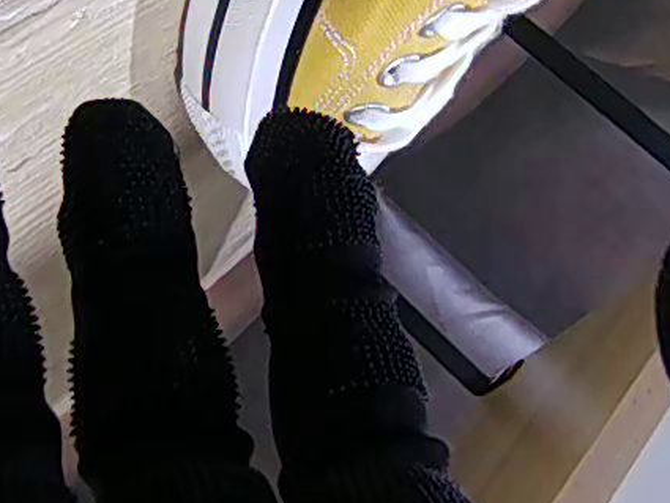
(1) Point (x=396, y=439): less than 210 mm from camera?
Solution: Yes
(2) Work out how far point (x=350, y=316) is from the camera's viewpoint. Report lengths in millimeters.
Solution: 121 mm
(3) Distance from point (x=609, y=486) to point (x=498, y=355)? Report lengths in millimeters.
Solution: 285 mm
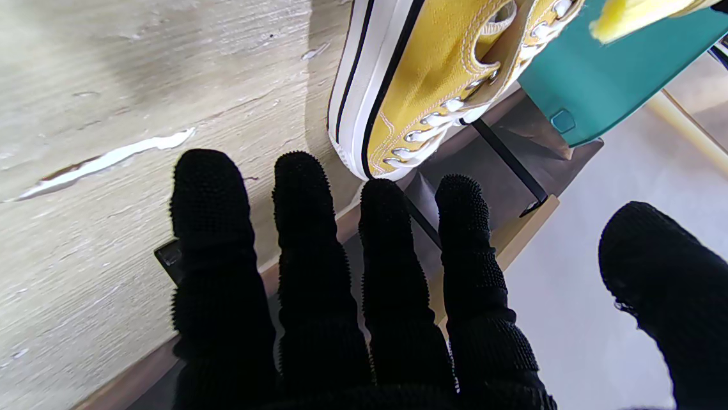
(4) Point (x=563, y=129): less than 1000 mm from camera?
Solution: Yes
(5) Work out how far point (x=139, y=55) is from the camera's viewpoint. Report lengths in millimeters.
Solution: 107 mm
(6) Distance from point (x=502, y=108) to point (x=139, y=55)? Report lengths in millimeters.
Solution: 680 mm
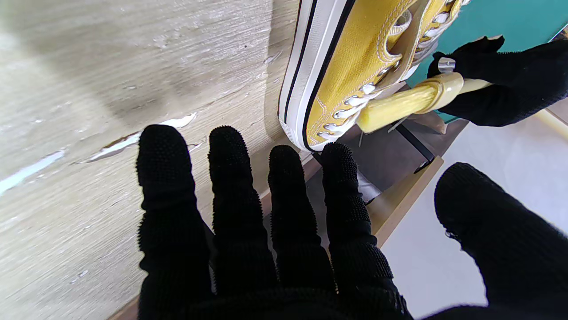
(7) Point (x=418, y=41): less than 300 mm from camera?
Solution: Yes
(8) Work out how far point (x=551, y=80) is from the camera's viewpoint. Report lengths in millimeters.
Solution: 205 mm
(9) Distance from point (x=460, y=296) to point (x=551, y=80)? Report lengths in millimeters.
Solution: 433 mm
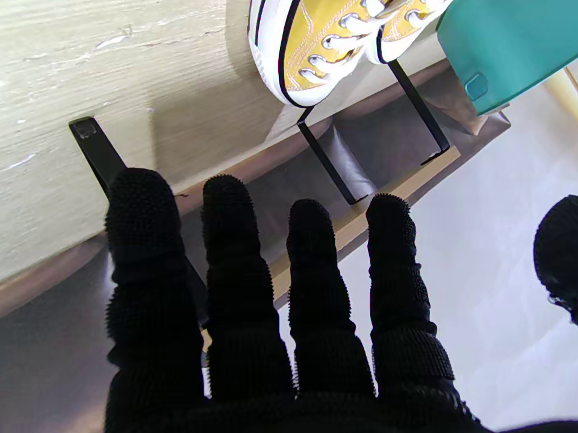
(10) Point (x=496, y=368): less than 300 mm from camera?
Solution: No
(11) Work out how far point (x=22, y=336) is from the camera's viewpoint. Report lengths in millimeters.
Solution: 383 mm
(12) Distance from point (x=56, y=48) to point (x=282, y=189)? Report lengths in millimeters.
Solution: 398 mm
